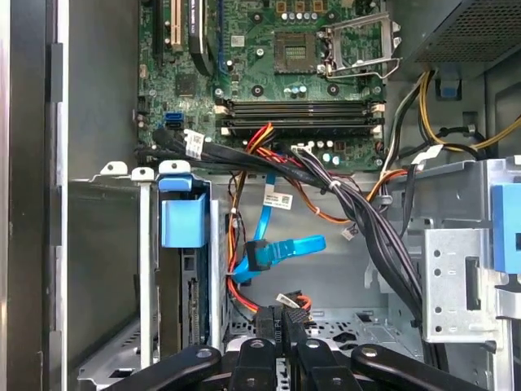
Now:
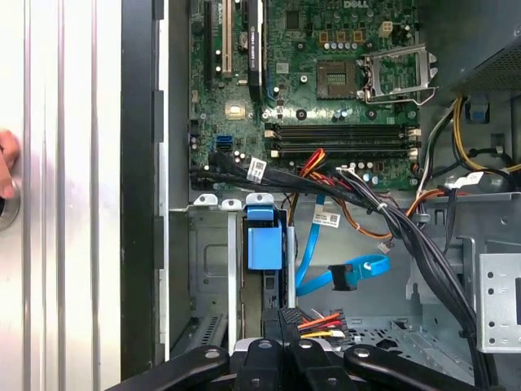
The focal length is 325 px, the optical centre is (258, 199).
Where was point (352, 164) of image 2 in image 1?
[311, 142]
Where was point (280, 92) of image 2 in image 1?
[234, 66]
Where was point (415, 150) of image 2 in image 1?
[377, 126]
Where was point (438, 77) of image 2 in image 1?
[402, 47]
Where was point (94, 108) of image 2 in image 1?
hidden
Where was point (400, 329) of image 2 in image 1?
[362, 322]
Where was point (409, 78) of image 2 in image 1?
[373, 51]
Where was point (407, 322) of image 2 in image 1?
[373, 314]
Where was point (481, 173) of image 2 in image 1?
[440, 146]
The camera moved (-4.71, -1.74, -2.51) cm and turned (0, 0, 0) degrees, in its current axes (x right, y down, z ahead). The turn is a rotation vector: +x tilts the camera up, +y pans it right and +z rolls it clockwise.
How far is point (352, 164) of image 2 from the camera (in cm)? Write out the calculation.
In image 1: (311, 142)
Lens distortion: small
Without the rotation = (311, 142) rotated by (0, 0, 0) degrees = (311, 142)
Shift in x = 311 - 352 = -41 px
Pixels from centre = 311 - 258 = 53 px
Depth = (focal length * move right - pixels from centre * move ahead) / shift = (325 * (-4.71) - 53 * (-2.51)) / (-41) = (-1530.75 - (-133.03)) / (-41) = -1397.72 / (-41) = 34.1 cm
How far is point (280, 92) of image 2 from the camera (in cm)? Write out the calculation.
In image 1: (234, 66)
Lens distortion: small
Without the rotation = (234, 66) rotated by (0, 0, 0) degrees = (234, 66)
Shift in x = 234 - 280 = -46 px
Pixels from centre = 234 - 258 = -24 px
Depth = (focal length * move right - pixels from centre * move ahead) / shift = (325 * (-4.71) - (-24) * (-2.51)) / (-46) = (-1530.75 - 60.24) / (-46) = -1590.99 / (-46) = 34.6 cm
